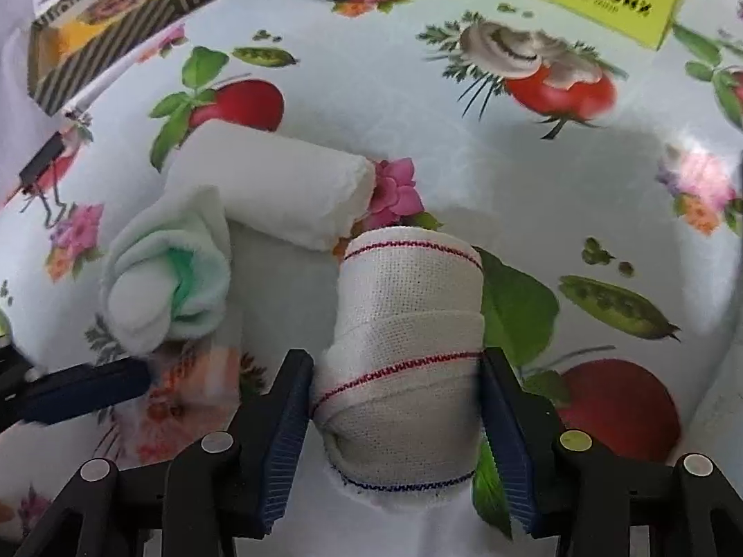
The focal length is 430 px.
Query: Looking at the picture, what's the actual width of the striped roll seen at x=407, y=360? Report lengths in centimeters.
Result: 4.3 cm
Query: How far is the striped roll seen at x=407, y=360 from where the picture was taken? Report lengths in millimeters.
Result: 102 mm
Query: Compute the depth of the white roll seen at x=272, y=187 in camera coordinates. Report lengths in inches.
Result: 6.7 in
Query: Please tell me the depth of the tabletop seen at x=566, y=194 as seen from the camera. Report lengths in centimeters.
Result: 18.0 cm
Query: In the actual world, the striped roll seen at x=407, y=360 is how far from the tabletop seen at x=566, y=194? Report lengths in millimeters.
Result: 120 mm
